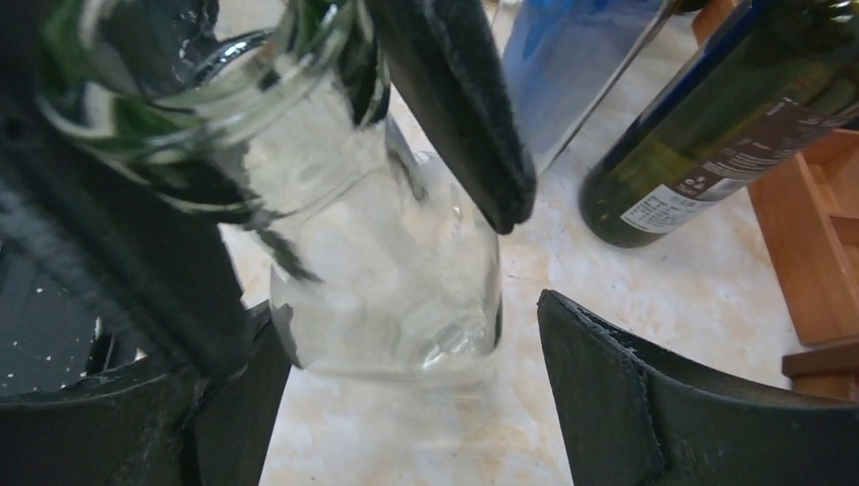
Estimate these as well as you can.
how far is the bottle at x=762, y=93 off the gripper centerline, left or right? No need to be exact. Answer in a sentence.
The off-center distance of the bottle at x=762, y=93 from the gripper centerline is 16 centimetres to the right.

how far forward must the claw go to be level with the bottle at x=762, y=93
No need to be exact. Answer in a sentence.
Only counting the approach direction, the bottle at x=762, y=93 is forward of the fingertip plane by 10 centimetres.

